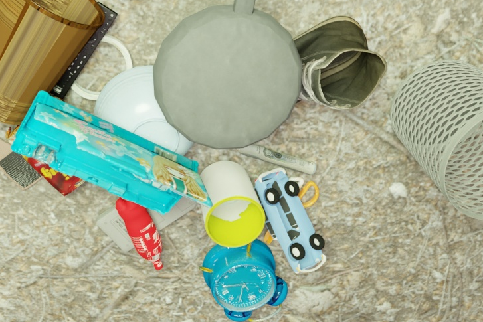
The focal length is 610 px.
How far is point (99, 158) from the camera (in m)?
0.70
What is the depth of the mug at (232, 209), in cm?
87.1
